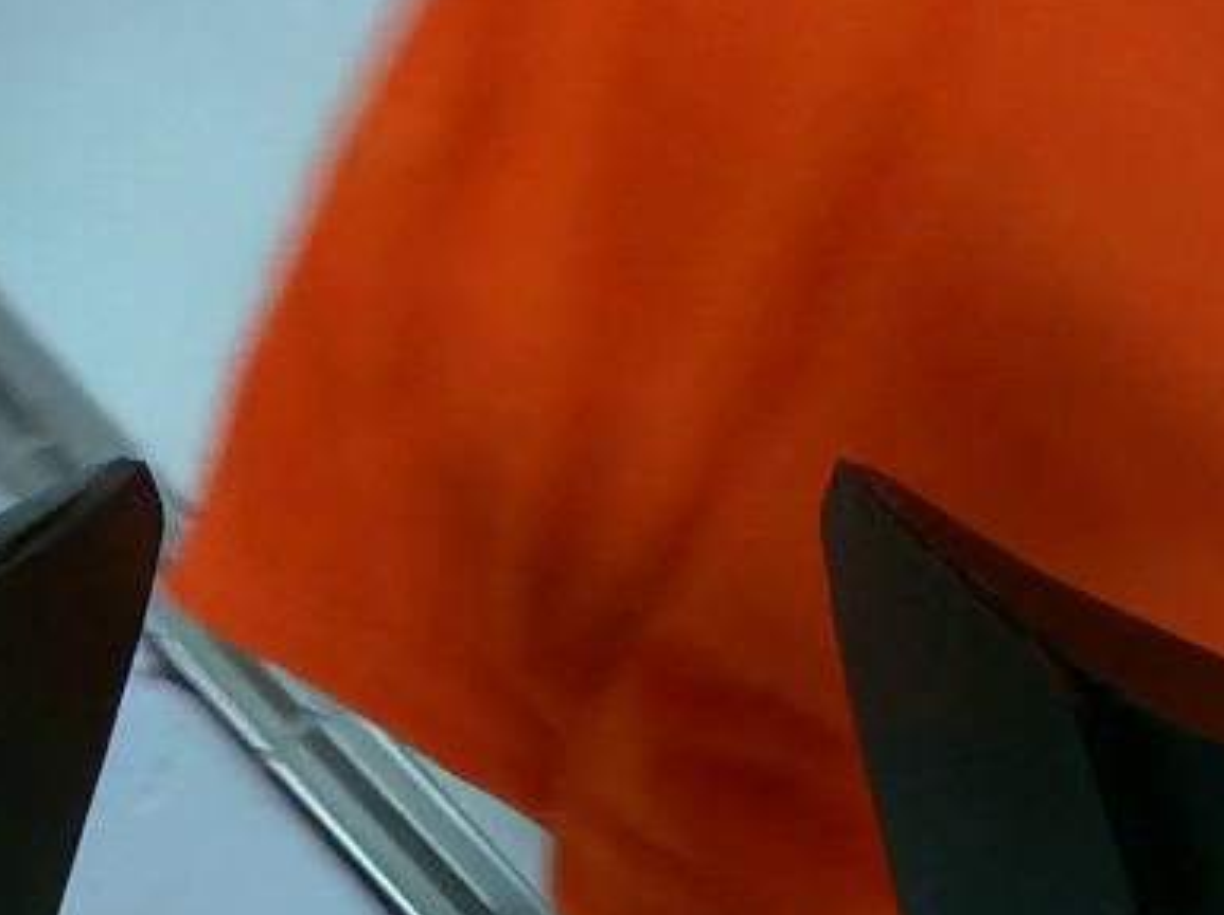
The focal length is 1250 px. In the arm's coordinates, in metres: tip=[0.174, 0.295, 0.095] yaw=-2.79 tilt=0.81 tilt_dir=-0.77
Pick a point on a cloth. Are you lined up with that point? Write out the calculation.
Cloth: at (974, 58)
Spot straight below the gripper: (679, 387)
Error right in the image ≈ 0.045 m
Error up in the image ≈ 0.054 m
Image right, in the arm's axes = (cos(yaw), sin(yaw)) = (cos(-2.79), sin(-2.79)) = (-0.939, -0.344)
Image up, in the arm's axes = (-sin(yaw), cos(yaw)) = (0.344, -0.939)
Move = error right * image right + error up * image up = 0.045 * (-0.939, -0.344) + 0.054 * (0.344, -0.939) = (-0.024, -0.066) m
New position = tip + move = (0.174, 0.295) + (-0.024, -0.066) = (0.150, 0.229) m
Distance to move = sqrt((-0.024)^2 + (-0.066)^2) = 0.070 m
Lined up (within 0.02 m)? 0.070 >= 0.02, so no
